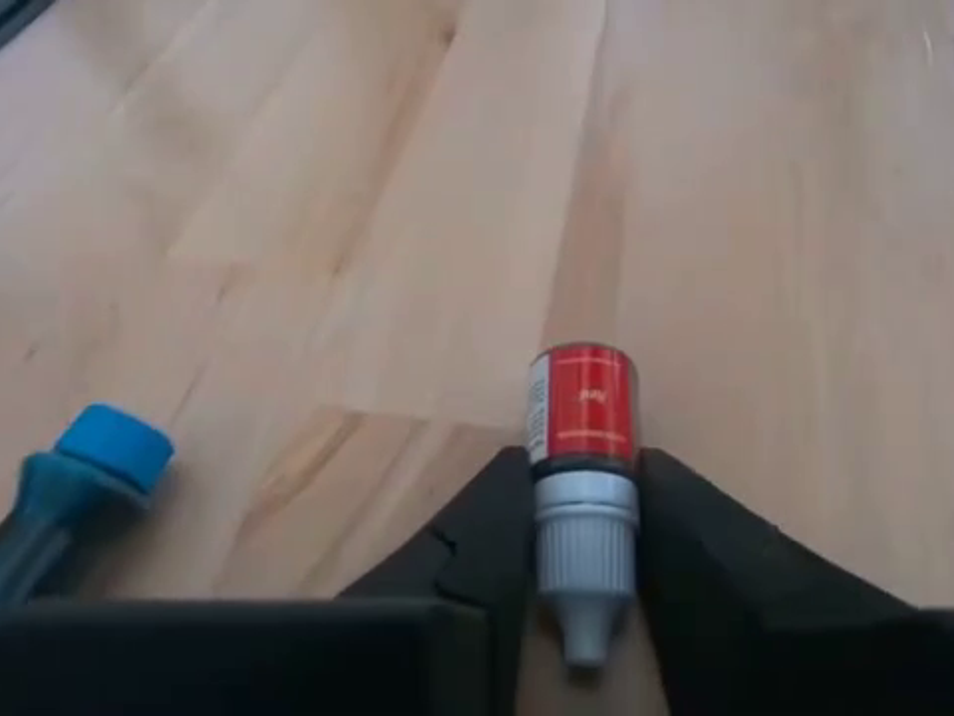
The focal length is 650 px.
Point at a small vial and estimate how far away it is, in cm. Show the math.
Pixel: (585, 448)
Opposite edges: (582, 345), (582, 667)
Size in pixels = 667 - 345 = 322 px
Physical size ≈ 4.8 cm
Distance = focal length × physical size / size in pixels = 650 × 4.8 / 322 = 9.7 cm
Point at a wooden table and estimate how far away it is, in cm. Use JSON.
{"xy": [855, 299], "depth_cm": 13.0}
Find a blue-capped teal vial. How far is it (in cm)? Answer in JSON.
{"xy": [38, 528], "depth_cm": 9.8}
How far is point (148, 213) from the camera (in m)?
0.152
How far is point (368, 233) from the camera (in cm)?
14.6
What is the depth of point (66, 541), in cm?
10.1
